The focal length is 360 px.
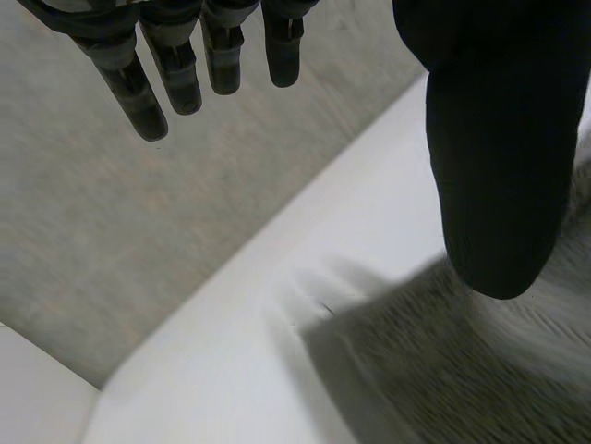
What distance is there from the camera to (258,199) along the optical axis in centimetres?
58.4

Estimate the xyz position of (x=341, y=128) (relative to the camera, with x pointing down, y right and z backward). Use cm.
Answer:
(-16.3, 7.5, -61.0)

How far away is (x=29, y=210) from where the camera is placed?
489 millimetres

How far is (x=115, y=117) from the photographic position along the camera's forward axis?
0.504 m

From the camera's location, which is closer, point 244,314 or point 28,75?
point 244,314

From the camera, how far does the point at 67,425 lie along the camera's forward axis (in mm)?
431

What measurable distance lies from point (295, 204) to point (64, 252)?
34.1 cm

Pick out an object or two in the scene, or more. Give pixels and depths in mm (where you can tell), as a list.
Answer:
- white counter (278, 306): 348 mm
- cloth (443, 371)

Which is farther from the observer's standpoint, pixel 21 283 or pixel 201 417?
pixel 21 283

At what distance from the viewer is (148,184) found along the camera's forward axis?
53.0 cm

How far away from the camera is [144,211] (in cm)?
53.4

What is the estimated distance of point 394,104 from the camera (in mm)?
625

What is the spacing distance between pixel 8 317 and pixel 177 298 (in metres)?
0.225

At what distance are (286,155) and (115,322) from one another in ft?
1.206

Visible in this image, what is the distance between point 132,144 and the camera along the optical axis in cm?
51.6

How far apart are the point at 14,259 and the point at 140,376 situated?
0.793 feet

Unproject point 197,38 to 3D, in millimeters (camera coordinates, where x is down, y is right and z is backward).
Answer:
(-269, -143, -519)

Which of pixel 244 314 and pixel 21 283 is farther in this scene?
pixel 21 283
